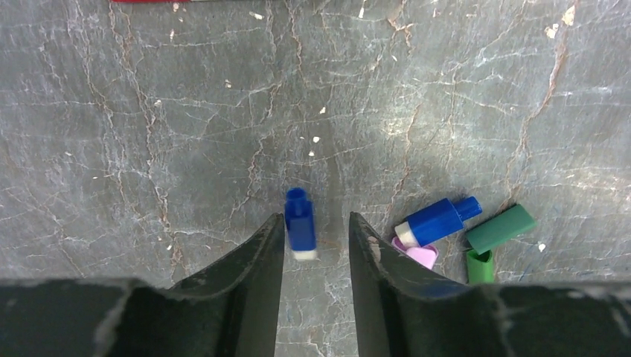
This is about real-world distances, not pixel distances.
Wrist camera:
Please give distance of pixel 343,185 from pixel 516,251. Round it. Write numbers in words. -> ten centimetres
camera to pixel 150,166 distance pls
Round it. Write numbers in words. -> fifteen centimetres
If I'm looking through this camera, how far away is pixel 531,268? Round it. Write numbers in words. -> seventeen centimetres
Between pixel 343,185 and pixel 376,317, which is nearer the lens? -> pixel 376,317
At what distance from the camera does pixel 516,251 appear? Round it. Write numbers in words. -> seventeen centimetres
